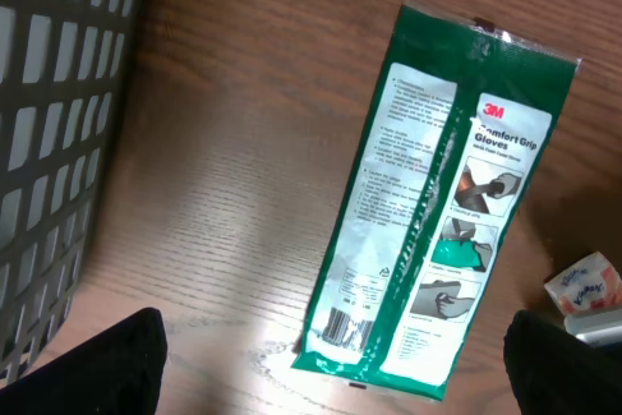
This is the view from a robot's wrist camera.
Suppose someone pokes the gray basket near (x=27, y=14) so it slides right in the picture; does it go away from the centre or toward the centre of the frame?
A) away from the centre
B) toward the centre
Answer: B)
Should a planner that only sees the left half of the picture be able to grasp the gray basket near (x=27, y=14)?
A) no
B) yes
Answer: B)
